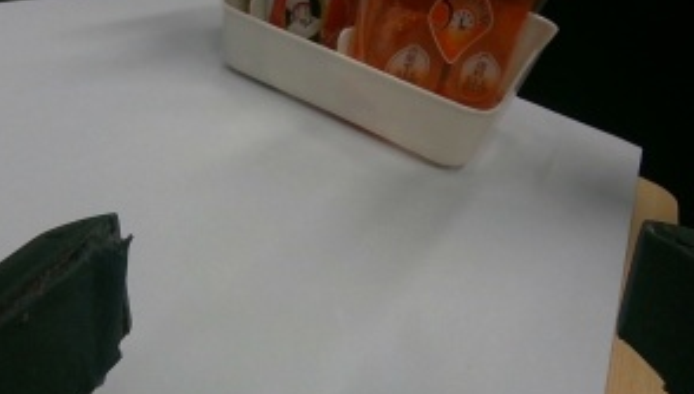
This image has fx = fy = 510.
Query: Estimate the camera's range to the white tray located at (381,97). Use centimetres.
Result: The range from the camera to the white tray located at (381,97) is 35.7 centimetres.
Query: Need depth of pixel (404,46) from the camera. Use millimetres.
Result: Pixel (404,46) has a depth from the camera of 351 millimetres.
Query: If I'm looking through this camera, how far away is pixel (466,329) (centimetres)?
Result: The distance between the lens and pixel (466,329) is 24.7 centimetres.
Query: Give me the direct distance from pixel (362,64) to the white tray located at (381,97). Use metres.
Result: A straight line from pixel (362,64) to the white tray located at (381,97) would be 0.026 metres long.
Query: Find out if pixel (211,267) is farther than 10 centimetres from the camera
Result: Yes.
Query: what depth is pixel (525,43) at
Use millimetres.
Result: The estimated depth of pixel (525,43) from the camera is 409 millimetres.
